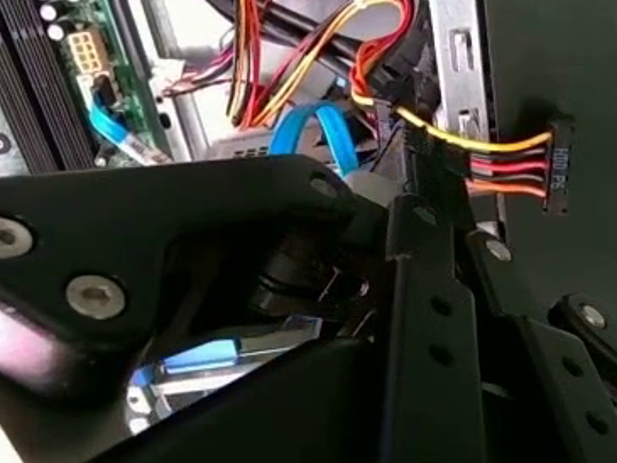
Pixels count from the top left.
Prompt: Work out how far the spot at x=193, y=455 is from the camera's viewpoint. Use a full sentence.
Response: The distance between the lens and the spot at x=193, y=455 is 0.066 m.

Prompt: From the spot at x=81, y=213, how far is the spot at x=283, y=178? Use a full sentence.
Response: The direct distance between the spot at x=81, y=213 and the spot at x=283, y=178 works out to 0.036 m.

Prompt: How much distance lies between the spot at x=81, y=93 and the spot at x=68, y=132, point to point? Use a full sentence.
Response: The segment joining the spot at x=81, y=93 and the spot at x=68, y=132 has a length of 0.021 m.

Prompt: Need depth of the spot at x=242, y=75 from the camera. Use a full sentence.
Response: The z-distance from the camera to the spot at x=242, y=75 is 0.275 m.

